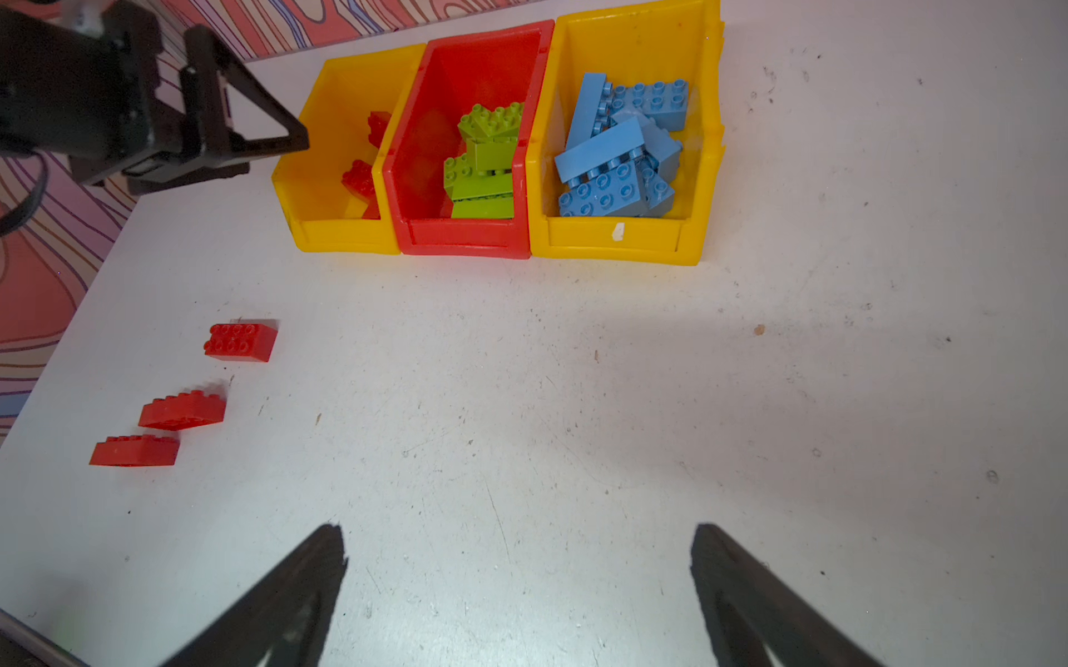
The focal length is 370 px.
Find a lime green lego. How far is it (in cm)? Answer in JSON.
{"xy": [487, 207], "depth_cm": 31.5}
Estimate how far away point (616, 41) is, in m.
0.300
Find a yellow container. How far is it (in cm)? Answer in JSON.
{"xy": [651, 43], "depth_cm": 29.6}
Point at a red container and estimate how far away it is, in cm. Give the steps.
Pixel: (487, 68)
Endpoints: (452, 254), (475, 34)
Span in the image = √((475 - 452)² + (254 - 34)²) = 221 px
Physical span ≈ 18.6 cm
Distance from the camera = focal length × physical span / span in the image = 370 × 18.6 / 221 = 31.1 cm
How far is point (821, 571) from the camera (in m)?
0.205
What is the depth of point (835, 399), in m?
0.229
